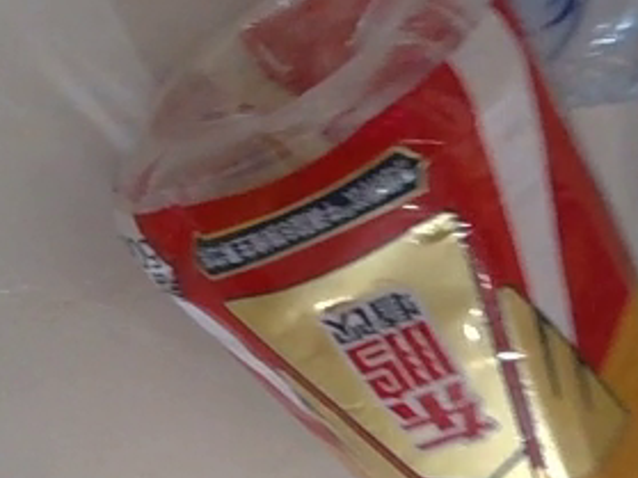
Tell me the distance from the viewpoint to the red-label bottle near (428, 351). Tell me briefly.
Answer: Around 114 millimetres.
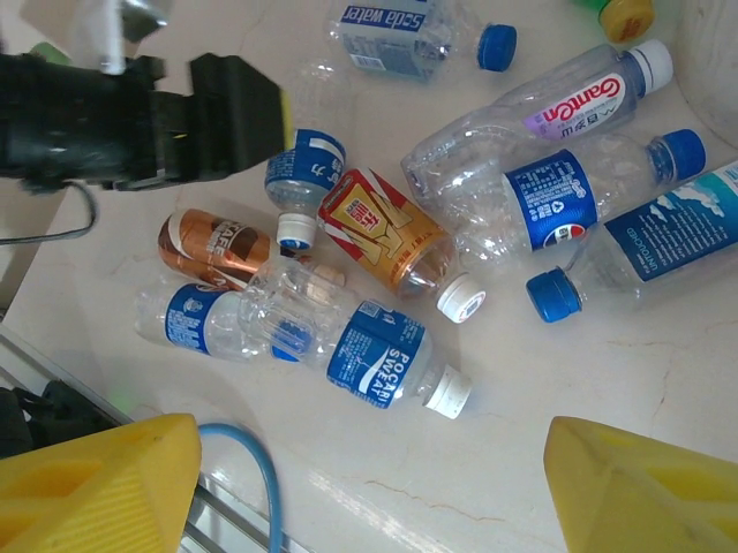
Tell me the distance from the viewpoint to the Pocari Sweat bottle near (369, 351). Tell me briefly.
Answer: Around 281 millimetres.
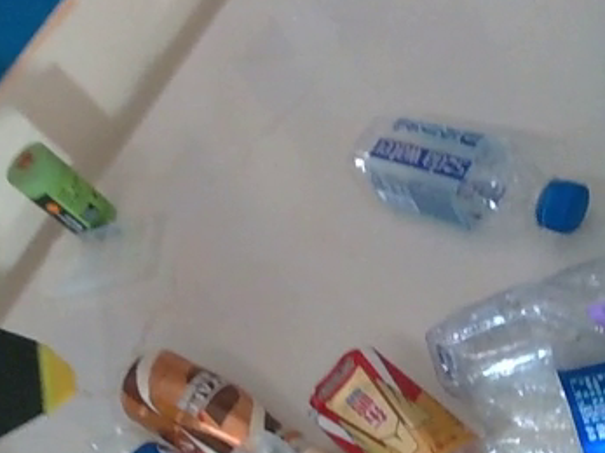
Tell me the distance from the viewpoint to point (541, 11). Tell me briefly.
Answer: Around 583 millimetres.
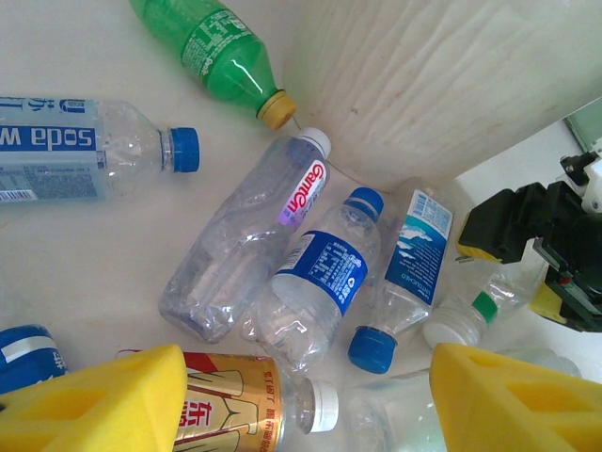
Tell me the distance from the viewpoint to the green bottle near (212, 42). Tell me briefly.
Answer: Around 281 millimetres.
